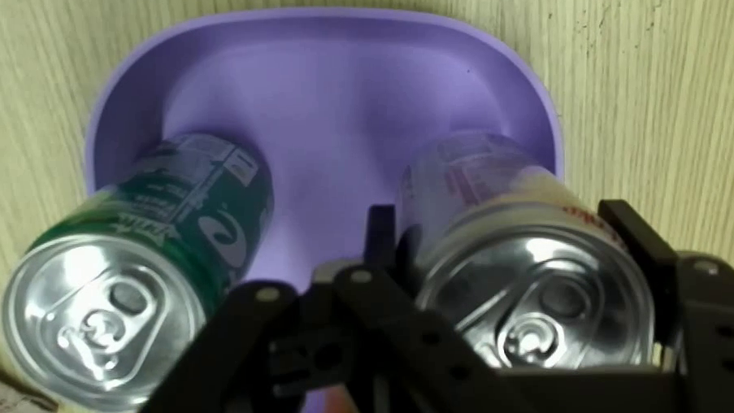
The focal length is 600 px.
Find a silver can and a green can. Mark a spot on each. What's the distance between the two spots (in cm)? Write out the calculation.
Silver can: at (538, 293), depth ≈ 13.2 cm
Green can: at (108, 310), depth ≈ 15.2 cm
Gap in the image plane ≈ 10.5 cm
Depth gap = 15.2 - 13.2 = 2.0 cm
Total distance = √(gap in the image plane² + depth gap²) = √(10.5² + 2.0²) = 10.7 cm
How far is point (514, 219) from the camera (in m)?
0.134
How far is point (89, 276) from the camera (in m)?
0.151
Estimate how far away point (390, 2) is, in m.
0.235
